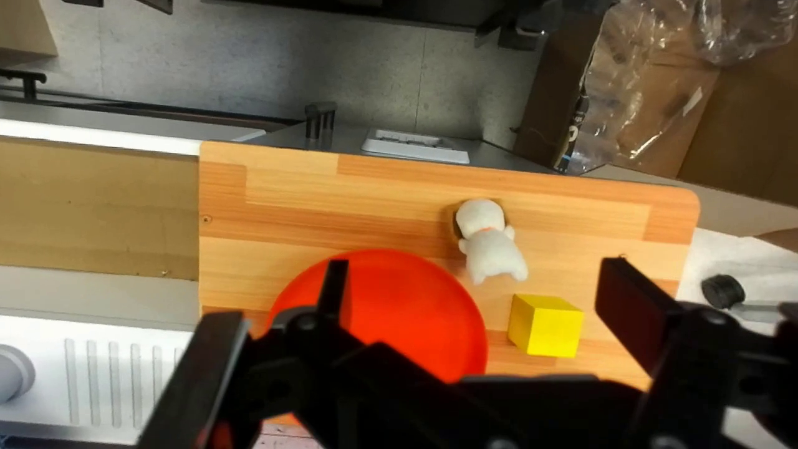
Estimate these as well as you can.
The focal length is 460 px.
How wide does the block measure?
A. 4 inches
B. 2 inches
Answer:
B.
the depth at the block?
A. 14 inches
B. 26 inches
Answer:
A.
